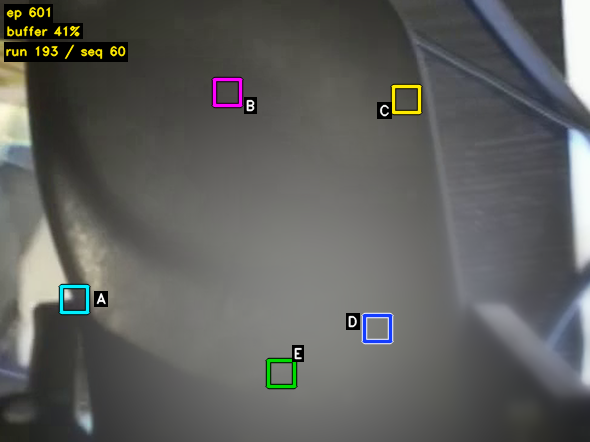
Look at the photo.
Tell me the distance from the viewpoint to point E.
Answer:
approximately 5.9 in
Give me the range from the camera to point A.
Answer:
approximately 5.8 in
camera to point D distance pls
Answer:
approximately 6.1 in
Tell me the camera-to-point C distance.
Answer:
approximately 6.3 in
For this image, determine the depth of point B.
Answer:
approximately 6.0 in
